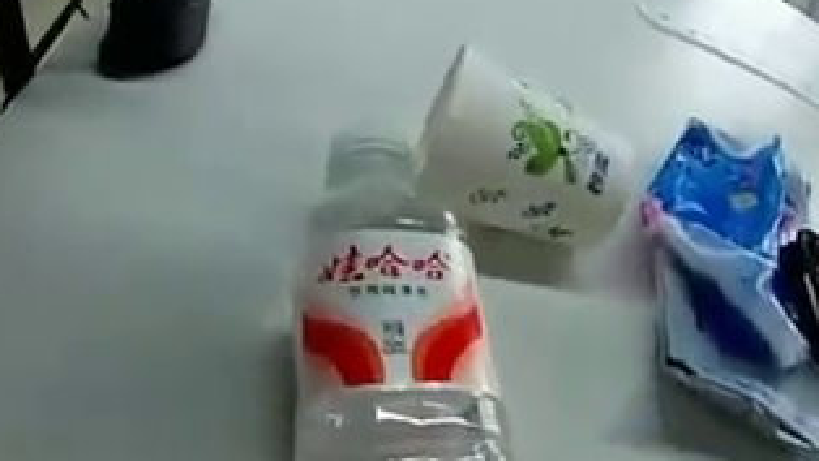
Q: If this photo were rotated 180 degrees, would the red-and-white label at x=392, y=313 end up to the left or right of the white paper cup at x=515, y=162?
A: right
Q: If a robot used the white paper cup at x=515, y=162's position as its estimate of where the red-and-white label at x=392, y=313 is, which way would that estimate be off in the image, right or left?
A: right
